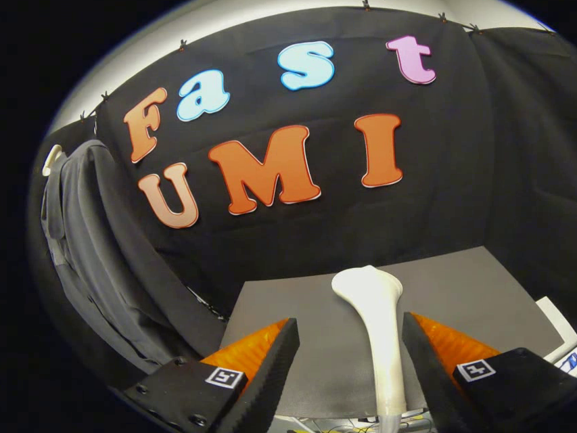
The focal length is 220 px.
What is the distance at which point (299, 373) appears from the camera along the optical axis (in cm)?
21.5

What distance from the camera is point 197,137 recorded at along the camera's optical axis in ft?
2.47

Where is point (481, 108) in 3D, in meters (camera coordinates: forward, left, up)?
(0.599, -0.813, 0.614)

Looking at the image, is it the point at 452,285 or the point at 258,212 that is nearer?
the point at 452,285

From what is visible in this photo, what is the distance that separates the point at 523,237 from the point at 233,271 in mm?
1389

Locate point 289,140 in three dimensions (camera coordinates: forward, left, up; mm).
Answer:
(746, 11, 307)

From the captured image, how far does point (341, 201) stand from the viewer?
0.83m

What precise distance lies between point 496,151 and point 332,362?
3.793 ft

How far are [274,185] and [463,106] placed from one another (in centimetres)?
90.3

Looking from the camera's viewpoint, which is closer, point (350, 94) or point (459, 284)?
point (459, 284)

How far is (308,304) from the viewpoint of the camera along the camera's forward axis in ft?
1.08

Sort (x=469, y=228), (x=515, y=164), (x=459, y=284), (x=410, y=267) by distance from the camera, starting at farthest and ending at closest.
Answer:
(x=469, y=228) → (x=515, y=164) → (x=410, y=267) → (x=459, y=284)

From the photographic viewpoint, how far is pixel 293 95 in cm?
68.5

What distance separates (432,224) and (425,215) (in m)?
0.07

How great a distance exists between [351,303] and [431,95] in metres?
0.93

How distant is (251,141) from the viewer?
2.482ft

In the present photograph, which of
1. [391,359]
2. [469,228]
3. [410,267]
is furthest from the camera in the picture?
[469,228]

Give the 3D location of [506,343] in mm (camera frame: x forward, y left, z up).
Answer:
(127, -262, -189)

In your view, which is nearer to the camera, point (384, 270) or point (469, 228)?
point (384, 270)

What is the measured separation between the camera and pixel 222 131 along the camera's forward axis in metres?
0.74

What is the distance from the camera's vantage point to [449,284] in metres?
0.27

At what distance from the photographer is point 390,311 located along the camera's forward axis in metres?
0.24

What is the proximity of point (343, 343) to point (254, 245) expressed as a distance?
2.346 feet
